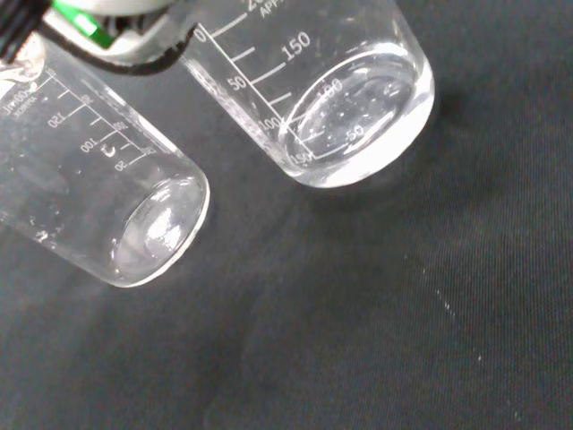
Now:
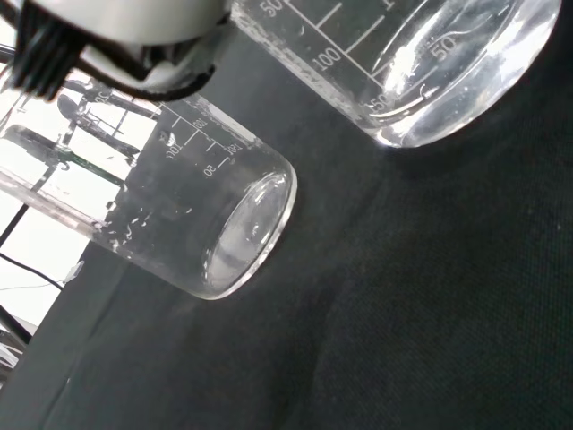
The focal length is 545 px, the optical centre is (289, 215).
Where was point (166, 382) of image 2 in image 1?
[81, 358]
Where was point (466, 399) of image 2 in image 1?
[362, 380]
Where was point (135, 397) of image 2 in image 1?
[42, 370]
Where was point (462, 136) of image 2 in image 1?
[357, 188]
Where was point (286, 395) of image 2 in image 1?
[217, 373]
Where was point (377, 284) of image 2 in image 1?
[293, 293]
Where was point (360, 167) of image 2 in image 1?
[271, 191]
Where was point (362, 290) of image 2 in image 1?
[280, 296]
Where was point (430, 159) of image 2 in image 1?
[333, 199]
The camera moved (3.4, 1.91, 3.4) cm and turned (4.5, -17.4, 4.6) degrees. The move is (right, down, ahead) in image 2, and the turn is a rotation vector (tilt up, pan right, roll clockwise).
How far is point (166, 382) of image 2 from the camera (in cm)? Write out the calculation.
Match in image 1: (81, 358)
Lens distortion: small
Corrected for the turn = (81, 358) rotated by (-4.5, 17.4, -4.6) degrees = (266, 404)
Parallax in x = 266 - 166 = 100 px
Pixels from centre = 266 - 289 = -23 px
Depth = (focal length * move right - pixels from centre * move ahead) / parallax = (545 * 3.4 - (-23) * 3.4) / 100 = (1853 - (-78.2)) / 100 = 1931.2 / 100 = 19.3 cm
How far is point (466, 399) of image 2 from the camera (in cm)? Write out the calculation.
Match in image 1: (362, 380)
Lens distortion: small
Corrected for the turn = (362, 380) rotated by (-4.5, 17.4, -4.6) degrees = (566, 433)
Parallax in x = 566 - 466 = 100 px
Pixels from centre = 566 - 289 = 277 px
Depth = (focal length * move right - pixels from centre * move ahead) / parallax = (545 * 3.4 - 277 * 3.4) / 100 = (1853 - 941.8) / 100 = 911.2 / 100 = 9.1 cm
